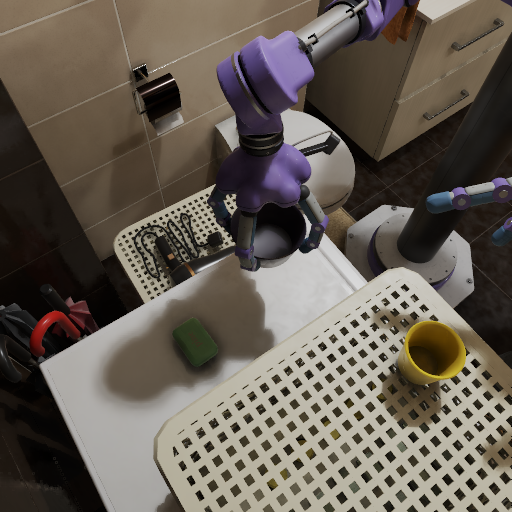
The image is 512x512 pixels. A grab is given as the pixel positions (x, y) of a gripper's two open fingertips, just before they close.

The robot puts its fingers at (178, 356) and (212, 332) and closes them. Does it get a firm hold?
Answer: Yes

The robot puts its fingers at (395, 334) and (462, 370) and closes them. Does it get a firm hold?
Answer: Yes

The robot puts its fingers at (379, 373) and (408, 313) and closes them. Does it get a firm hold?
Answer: No

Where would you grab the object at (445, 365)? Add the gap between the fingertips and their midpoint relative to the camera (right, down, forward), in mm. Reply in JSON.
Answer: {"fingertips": [[393, 334], [448, 392]], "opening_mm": 90, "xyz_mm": [202, 131, 575]}

